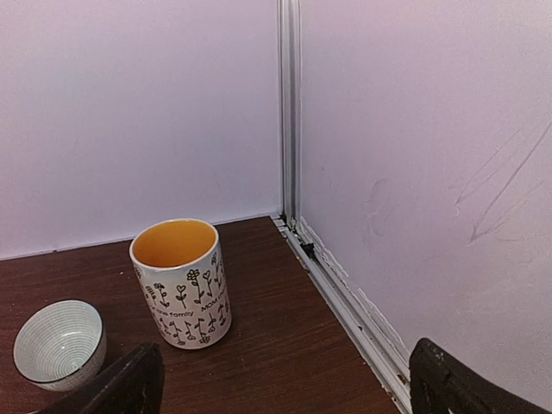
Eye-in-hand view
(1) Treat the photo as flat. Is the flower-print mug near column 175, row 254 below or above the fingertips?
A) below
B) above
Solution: B
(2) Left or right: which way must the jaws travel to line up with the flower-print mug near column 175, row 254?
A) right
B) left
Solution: B
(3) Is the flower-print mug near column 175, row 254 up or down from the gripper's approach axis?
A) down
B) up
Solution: A
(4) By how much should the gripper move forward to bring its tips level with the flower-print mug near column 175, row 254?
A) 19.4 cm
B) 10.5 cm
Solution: A
